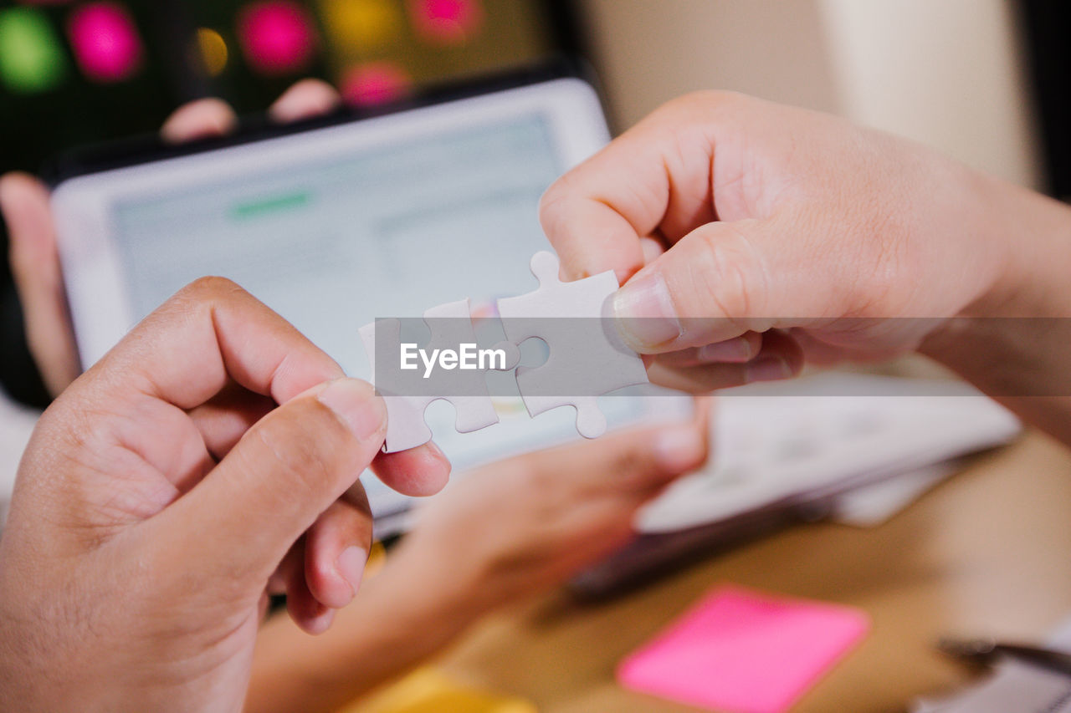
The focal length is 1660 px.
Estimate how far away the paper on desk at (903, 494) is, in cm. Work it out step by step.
Edge pixels: (832, 509), (959, 469)
Physical span ≈ 4.3 cm
Span in the image = √((959 - 832)² + (509 - 469)²) = 133 px
Depth = focal length · physical span / span in the image = 1660 · 4.3 / 133 = 53.7 cm
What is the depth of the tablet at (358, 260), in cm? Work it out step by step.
Edge pixels: (58, 252), (549, 252)
Physical span ≈ 15.1 cm
Span in the image = 549 - 58 = 491 px
Depth = focal length · physical span / span in the image = 1660 · 15.1 / 491 = 51.1 cm
